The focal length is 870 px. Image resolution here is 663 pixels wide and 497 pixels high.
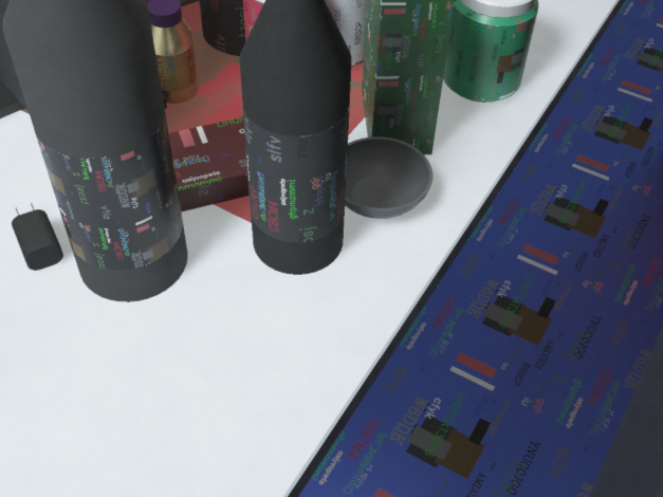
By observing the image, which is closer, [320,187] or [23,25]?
[23,25]

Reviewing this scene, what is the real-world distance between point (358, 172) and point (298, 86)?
22.0 cm

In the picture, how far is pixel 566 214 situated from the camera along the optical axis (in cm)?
174.3

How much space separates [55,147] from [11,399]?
0.191 metres

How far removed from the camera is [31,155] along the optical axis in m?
0.792

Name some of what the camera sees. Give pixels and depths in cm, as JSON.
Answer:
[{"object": "plug", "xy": [37, 239], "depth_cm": 69.1}, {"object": "box", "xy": [405, 60], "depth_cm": 71.9}, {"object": "bowl", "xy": [385, 177], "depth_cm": 77.8}, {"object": "bottle", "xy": [172, 50], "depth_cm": 79.6}]

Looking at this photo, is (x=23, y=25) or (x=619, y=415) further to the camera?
(x=619, y=415)

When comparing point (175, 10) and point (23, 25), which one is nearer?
point (23, 25)

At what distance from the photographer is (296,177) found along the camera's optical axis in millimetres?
623

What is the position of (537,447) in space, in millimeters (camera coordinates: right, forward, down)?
(332, 1405, 321)

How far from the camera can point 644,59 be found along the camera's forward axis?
2076mm

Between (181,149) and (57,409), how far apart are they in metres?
0.252

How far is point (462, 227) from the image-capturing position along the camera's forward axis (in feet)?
2.447

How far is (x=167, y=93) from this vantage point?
2.734 ft

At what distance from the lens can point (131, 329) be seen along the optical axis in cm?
67.0

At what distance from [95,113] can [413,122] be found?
317 millimetres

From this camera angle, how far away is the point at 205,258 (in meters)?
0.718

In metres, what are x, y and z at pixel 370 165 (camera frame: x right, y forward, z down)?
(0.035, 0.779, -0.074)
